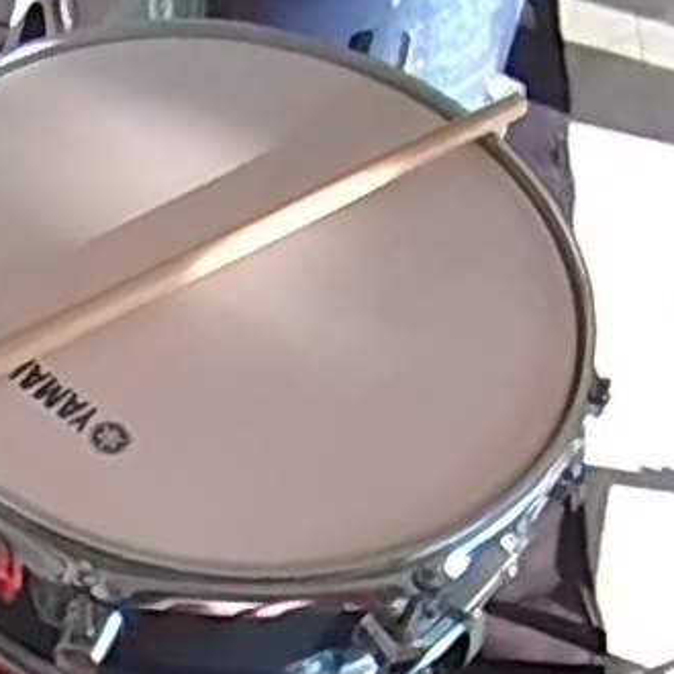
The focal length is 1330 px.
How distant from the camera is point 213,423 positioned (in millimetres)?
591

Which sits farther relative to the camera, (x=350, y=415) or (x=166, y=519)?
(x=350, y=415)

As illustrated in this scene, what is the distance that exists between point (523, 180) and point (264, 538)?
0.279 meters

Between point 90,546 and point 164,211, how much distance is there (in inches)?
9.25

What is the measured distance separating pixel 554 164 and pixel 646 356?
0.335m

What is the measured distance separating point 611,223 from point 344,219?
1.040 m

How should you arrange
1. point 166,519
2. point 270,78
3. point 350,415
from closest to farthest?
point 166,519 < point 350,415 < point 270,78

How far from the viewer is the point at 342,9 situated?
105.3 cm

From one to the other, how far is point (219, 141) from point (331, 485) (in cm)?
23.4

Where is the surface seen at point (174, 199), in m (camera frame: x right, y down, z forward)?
(-0.088, -0.075, 0.718)

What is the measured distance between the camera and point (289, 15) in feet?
3.557

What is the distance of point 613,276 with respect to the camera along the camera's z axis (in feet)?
5.565

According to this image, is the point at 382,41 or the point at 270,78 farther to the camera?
the point at 382,41

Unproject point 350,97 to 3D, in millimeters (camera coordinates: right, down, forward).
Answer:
(7, -135, 756)

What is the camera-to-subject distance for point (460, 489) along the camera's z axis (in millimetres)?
597

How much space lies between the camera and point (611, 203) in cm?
163.0

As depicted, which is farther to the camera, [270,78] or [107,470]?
[270,78]

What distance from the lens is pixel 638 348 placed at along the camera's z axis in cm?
175.2

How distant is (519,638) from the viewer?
116.1cm

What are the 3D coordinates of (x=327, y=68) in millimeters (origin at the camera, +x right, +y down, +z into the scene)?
(-6, -151, 754)

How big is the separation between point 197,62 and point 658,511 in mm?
764

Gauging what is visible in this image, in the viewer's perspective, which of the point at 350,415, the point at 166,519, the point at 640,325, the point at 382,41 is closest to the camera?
the point at 166,519

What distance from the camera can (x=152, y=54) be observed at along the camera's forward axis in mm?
708
